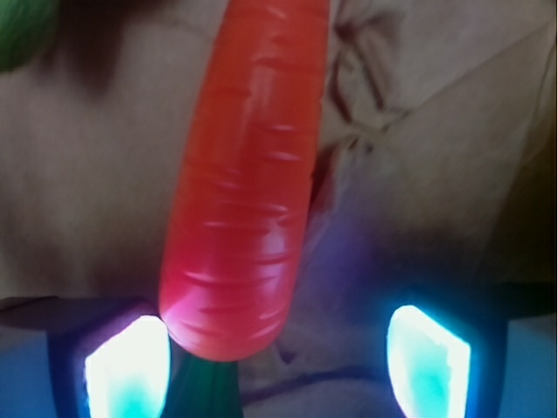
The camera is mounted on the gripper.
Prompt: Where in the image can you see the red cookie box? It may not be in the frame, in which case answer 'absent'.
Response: absent

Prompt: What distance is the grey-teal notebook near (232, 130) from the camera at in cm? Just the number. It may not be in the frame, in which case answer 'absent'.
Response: absent

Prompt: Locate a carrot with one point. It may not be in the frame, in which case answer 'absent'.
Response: (244, 183)

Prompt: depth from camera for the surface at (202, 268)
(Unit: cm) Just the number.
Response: 6.0

